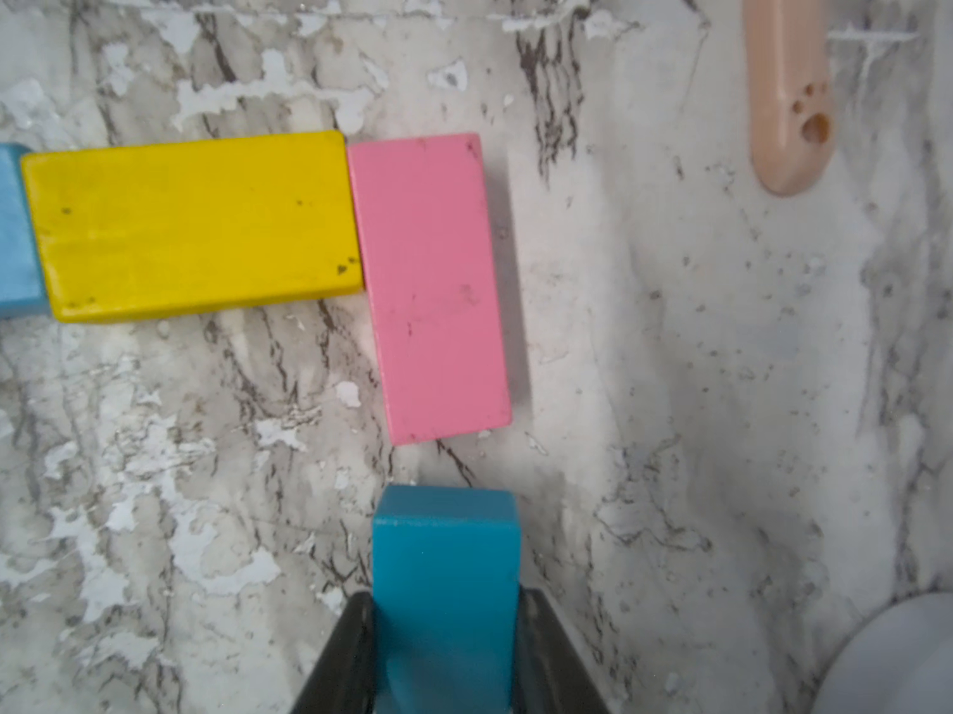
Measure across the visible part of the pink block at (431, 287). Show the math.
Actual span ≈ 2.8 cm
Edge pixels: (368, 295), (496, 280)
Apparent span = sqrt((496 - 368)^2 + (295 - 280)^2) = 129 px
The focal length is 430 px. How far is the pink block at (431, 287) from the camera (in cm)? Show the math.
Depth = focal length * actual span / apparent span = 430 * 2.8 / 129 = 9.3 cm
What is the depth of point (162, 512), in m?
0.103
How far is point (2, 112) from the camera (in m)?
0.091
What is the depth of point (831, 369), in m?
0.127
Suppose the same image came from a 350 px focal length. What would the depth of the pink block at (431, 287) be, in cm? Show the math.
Depth = focal length * actual span / apparent span = 350 * 2.8 / 129 = 7.6 cm
